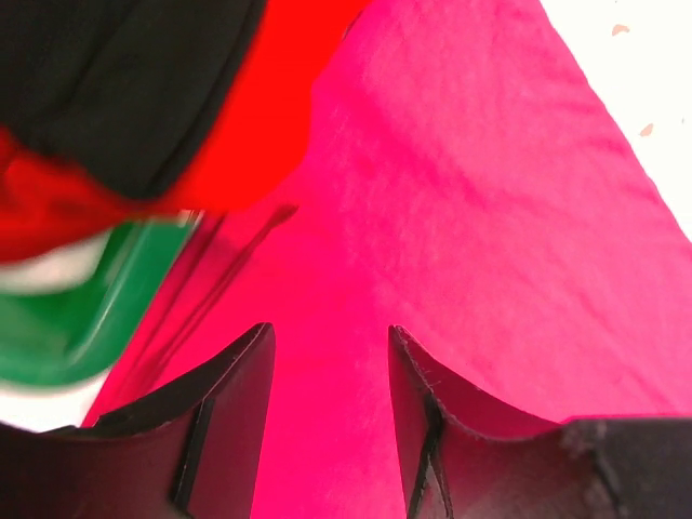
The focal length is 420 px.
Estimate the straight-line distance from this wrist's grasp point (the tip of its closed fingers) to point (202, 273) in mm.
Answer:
70

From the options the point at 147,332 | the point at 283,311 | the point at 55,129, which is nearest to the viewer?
the point at 55,129

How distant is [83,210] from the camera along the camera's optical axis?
113mm

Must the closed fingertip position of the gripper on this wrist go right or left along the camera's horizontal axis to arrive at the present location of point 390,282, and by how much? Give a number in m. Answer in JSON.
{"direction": "right", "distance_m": 0.029}

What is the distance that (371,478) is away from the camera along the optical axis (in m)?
0.25

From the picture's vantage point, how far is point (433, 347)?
0.825 ft

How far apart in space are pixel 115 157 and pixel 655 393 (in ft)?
1.52

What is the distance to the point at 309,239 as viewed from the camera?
0.20 m

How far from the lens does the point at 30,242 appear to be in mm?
116

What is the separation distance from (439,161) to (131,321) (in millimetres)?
166

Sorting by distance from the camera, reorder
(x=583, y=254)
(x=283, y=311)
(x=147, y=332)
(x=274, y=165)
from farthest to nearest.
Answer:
(x=583, y=254) → (x=283, y=311) → (x=147, y=332) → (x=274, y=165)

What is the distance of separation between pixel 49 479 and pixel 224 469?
0.168ft

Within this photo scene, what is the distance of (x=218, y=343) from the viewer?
194 mm

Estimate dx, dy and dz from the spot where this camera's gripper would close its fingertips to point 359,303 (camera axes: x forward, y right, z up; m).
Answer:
(0.074, 0.012, 0.003)

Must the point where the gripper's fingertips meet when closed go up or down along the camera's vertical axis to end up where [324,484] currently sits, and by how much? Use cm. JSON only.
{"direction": "down", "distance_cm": 10.3}

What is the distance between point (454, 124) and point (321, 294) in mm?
114

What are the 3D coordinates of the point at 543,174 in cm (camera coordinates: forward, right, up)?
(25.9, 11.8, 5.5)

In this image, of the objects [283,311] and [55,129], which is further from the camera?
[283,311]

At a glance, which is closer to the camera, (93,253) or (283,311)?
(93,253)

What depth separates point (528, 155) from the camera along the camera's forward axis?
250mm

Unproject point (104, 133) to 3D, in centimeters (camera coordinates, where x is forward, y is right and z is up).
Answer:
(10.1, -6.0, 3.1)

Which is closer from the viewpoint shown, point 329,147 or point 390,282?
point 329,147

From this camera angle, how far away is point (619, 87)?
0.27 metres

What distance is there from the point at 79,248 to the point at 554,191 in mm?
256

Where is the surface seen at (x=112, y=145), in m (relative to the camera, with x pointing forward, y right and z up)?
(0.101, -0.058, 0.028)

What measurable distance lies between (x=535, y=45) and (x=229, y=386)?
243mm

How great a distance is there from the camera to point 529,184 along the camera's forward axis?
25.5 centimetres
